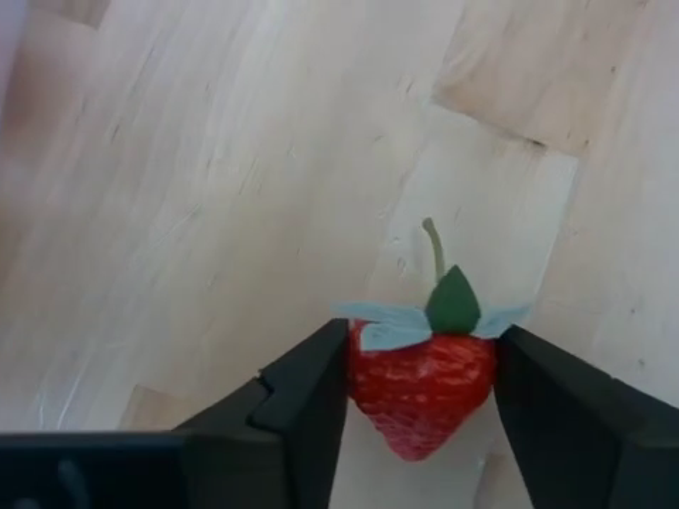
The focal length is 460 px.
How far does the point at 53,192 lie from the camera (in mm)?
126

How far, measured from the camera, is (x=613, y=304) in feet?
0.398

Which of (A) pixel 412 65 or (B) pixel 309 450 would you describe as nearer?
(B) pixel 309 450

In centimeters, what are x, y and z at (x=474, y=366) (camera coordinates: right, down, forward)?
(2.8, 2.3, 9.3)

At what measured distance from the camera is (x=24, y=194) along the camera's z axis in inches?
4.96

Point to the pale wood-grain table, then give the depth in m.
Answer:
[177,184], 0.127 m

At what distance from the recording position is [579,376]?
0.071 meters

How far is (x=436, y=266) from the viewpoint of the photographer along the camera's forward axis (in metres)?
0.121

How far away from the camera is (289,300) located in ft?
0.403

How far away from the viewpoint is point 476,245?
124mm

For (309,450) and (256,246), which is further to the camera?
(256,246)

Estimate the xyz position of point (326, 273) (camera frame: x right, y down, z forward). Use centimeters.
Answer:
(-0.3, 0.5, 12.3)

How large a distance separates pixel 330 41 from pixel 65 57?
7.2 cm

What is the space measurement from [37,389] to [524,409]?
4.60 inches

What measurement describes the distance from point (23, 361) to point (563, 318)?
0.464 feet

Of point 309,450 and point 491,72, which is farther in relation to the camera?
point 491,72

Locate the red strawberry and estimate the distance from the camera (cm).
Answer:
[420, 389], 9.2 cm

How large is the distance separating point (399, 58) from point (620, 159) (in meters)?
0.070

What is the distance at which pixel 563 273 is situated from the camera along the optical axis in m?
0.122
